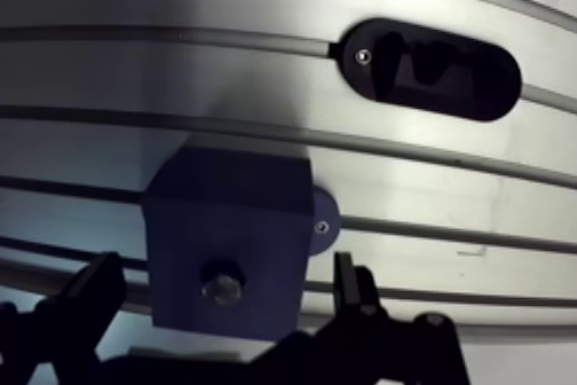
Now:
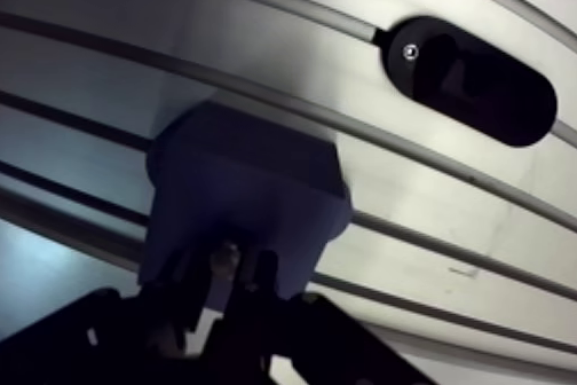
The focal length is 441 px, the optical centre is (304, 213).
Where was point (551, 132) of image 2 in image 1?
[522, 98]
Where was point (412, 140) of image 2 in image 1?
[388, 138]
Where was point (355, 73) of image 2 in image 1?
[318, 89]
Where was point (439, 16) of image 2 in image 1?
[383, 16]
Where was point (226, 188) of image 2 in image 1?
[215, 223]
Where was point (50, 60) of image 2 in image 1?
[41, 139]
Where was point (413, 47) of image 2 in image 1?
[365, 51]
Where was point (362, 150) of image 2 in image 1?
[340, 159]
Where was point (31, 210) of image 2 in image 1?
[55, 279]
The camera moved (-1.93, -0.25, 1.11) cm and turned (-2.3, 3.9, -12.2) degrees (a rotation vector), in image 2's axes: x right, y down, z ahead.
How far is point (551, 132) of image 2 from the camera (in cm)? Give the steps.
Same point in image 1: (522, 98)
Lens distortion: too large to triangulate
Depth ≈ 22.9 cm
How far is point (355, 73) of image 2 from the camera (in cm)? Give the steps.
Same point in image 1: (318, 89)
Lens distortion: too large to triangulate
Depth ≈ 21.6 cm
